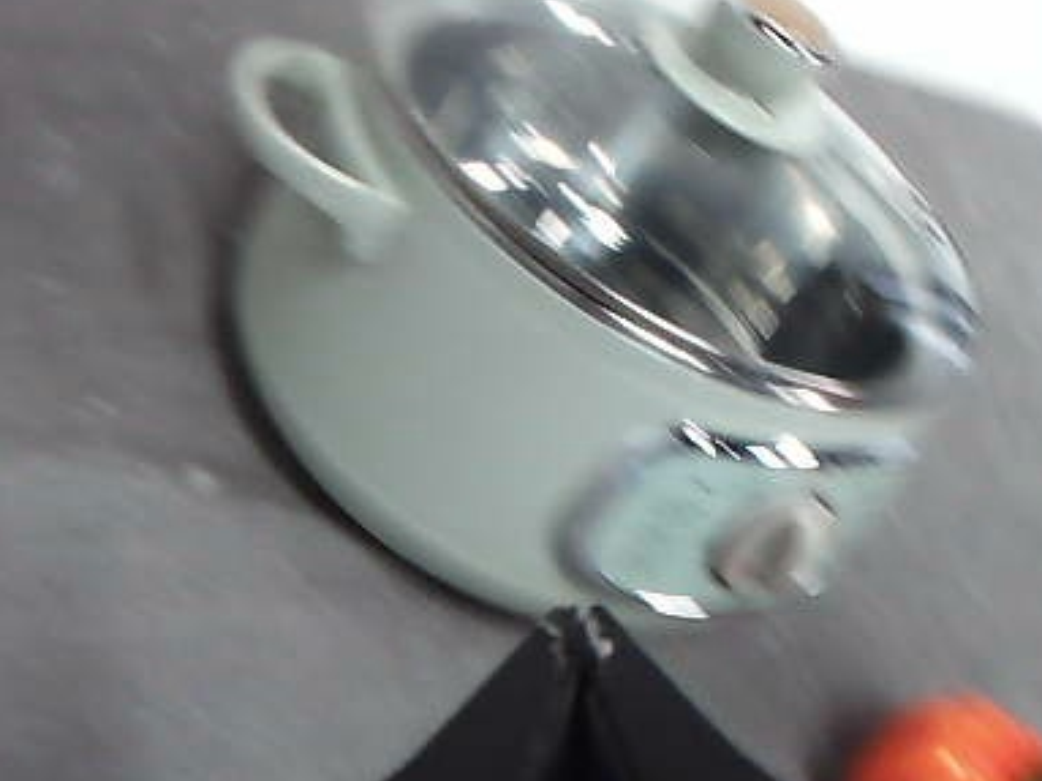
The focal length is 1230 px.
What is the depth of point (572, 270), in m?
0.331
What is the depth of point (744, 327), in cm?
53.1
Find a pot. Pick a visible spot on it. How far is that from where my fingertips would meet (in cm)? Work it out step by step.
Where the fingertips would meet: pixel (577, 647), depth: about 13.3 cm
Pot: pixel (602, 317), depth: about 33.2 cm
Forward = object depth - fingertip depth = 33.2 - 13.3 = 19.9 cm
Right of the fingertips: about 0.7 cm
Down from the fingertips: about -4.9 cm
Total distance = sqrt(forward^2 + right^2 + down^2) = sqrt(19.9^2 + 0.7^2 + (-4.9)^2) = 20.5 cm
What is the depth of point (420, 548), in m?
0.394
